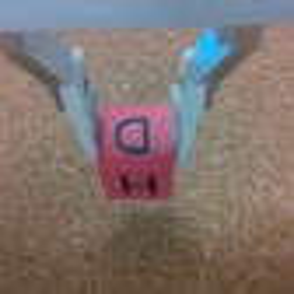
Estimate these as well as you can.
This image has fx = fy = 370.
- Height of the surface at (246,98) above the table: 0 cm.
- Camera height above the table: 23 cm.
